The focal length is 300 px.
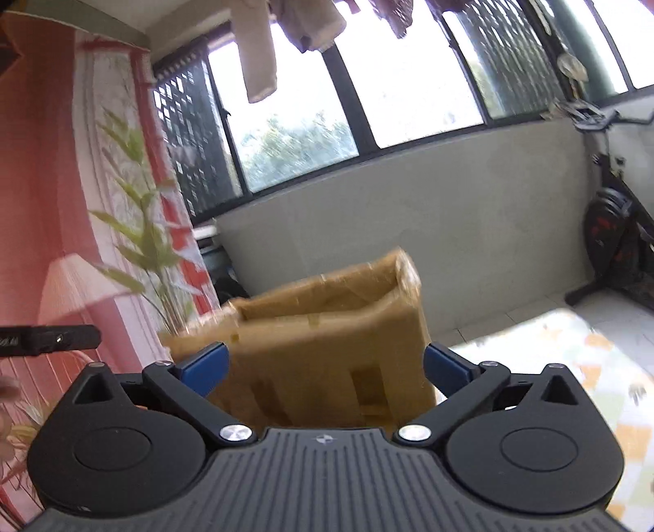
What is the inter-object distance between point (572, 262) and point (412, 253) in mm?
1036

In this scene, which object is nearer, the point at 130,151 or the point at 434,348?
the point at 434,348

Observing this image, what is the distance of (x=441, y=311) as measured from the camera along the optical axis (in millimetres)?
1575

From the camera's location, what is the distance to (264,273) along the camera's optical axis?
64.97 inches

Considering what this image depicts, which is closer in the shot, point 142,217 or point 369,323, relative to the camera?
point 369,323

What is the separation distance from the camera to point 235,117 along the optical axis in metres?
1.64

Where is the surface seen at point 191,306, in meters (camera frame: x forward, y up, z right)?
(0.861, -0.110, -0.404)

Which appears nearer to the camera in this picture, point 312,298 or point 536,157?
point 312,298

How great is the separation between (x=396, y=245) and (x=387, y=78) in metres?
0.97

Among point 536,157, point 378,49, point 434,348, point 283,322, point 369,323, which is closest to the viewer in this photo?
point 434,348

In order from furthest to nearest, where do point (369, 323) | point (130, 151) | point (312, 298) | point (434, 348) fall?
1. point (130, 151)
2. point (312, 298)
3. point (369, 323)
4. point (434, 348)

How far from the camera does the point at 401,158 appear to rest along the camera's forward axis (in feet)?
4.73

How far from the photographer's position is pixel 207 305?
0.94 m

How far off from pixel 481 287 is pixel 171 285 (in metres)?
1.48

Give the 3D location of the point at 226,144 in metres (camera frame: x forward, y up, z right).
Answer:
(1.707, 0.772, -0.605)

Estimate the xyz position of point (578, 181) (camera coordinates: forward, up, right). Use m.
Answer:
(1.261, 0.518, 1.481)

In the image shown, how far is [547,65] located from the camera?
1.28 m

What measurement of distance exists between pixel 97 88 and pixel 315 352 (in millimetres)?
980

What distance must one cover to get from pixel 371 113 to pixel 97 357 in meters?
1.66

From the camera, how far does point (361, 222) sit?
1.53 metres

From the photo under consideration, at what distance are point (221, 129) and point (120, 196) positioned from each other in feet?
4.01

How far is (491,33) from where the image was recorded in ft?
4.38

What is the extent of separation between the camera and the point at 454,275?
1.52 m
